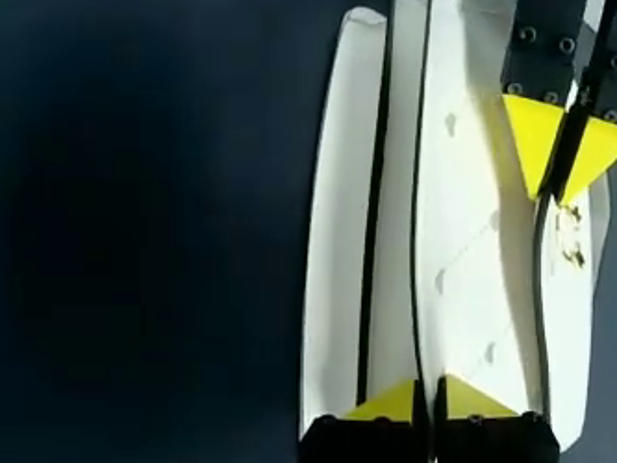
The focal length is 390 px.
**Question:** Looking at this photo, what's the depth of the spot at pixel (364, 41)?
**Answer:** The estimated depth of the spot at pixel (364, 41) from the camera is 15.6 cm.

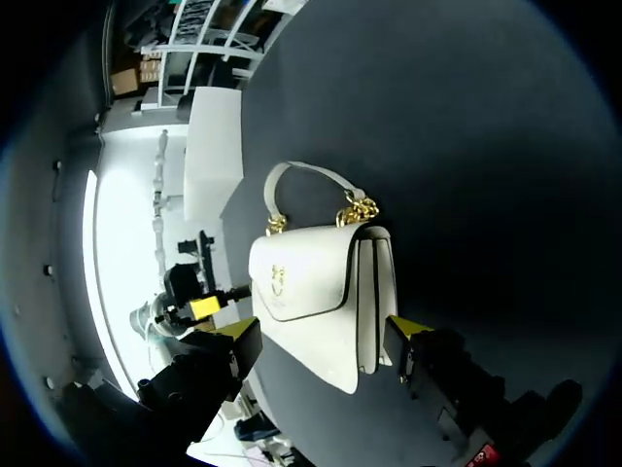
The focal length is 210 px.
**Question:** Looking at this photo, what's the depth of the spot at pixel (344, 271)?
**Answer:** The estimated depth of the spot at pixel (344, 271) from the camera is 13.1 cm.

